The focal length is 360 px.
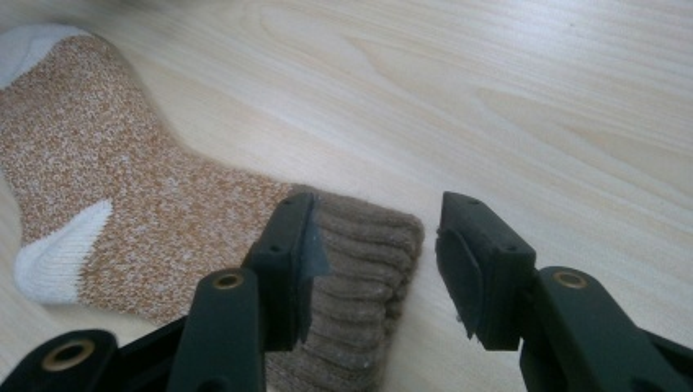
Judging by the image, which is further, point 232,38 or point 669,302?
point 232,38

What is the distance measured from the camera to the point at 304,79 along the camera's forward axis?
0.215m

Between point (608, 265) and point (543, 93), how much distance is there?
0.091 m

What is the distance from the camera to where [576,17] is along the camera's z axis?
0.201m

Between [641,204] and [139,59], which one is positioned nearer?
[641,204]

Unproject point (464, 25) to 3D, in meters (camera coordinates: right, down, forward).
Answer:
(0.071, -0.102, 0.211)

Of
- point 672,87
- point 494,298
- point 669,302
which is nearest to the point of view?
point 494,298

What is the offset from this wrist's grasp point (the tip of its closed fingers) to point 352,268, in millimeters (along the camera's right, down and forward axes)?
(-6, 27, 51)

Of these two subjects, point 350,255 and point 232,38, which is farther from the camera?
point 232,38

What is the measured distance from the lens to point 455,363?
0.152m

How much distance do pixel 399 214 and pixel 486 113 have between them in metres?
0.074

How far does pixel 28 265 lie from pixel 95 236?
0.038 m

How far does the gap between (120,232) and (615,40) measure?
0.939 feet

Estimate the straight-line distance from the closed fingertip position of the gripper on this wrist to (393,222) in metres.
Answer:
0.058

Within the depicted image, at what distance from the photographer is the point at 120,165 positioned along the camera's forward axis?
20.7 centimetres

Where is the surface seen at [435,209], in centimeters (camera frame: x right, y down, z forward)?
(4.4, 0.7, 17.5)

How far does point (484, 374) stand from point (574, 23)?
0.635 feet

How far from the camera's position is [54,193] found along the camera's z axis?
0.204 m

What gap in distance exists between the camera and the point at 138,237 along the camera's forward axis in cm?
18.7

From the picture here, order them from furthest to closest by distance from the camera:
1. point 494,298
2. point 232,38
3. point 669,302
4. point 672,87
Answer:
point 232,38 > point 672,87 > point 669,302 > point 494,298

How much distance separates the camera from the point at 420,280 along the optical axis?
0.544ft

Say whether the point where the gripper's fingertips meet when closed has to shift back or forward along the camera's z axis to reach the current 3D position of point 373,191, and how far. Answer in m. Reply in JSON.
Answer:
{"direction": "forward", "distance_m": 0.071}

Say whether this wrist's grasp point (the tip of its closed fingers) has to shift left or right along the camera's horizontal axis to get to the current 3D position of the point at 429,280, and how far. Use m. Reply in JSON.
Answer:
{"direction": "right", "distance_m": 0.030}

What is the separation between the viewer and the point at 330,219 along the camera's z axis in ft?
0.574

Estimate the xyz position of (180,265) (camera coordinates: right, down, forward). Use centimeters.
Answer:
(-8.3, 3.5, 17.7)

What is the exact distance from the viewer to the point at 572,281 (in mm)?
68

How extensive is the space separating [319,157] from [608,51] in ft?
0.543
